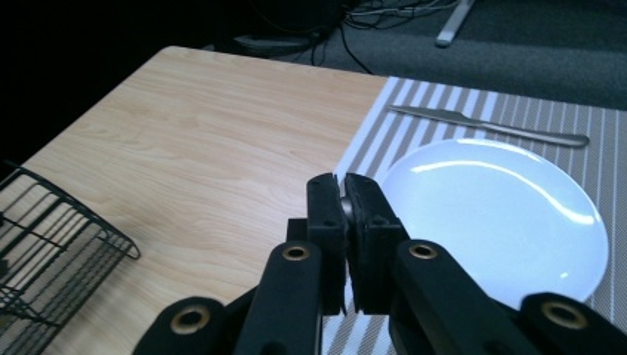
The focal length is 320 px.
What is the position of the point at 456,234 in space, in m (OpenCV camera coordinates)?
(0.144, 0.056, 0.320)

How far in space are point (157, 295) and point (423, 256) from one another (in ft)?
1.134

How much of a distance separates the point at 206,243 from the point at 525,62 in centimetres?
157.5

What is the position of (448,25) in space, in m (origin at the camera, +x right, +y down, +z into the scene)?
(0.689, -0.770, 1.608)

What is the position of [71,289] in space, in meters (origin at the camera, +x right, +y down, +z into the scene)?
(-0.271, 0.125, 0.359)

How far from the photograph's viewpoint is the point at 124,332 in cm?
32.1

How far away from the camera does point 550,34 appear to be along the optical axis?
1.470 meters

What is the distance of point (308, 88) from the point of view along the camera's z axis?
509 millimetres

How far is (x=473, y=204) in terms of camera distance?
1.101ft

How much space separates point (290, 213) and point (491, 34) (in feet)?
5.417

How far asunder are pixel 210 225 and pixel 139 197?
0.125 meters

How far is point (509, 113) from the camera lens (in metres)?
0.408

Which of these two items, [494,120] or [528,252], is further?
[494,120]

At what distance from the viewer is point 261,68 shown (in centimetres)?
56.6

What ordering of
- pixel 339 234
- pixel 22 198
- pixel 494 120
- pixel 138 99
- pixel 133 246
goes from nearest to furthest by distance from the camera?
1. pixel 339 234
2. pixel 133 246
3. pixel 494 120
4. pixel 22 198
5. pixel 138 99

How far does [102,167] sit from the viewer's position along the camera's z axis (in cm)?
48.0

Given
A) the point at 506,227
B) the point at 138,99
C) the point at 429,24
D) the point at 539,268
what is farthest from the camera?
the point at 429,24

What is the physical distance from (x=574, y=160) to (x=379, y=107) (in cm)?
23.5

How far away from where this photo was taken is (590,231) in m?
0.289

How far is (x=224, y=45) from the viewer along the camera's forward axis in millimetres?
1715

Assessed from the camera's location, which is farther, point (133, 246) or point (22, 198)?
point (22, 198)

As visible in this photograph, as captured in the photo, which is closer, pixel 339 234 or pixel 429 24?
pixel 339 234

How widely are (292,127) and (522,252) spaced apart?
1.022ft
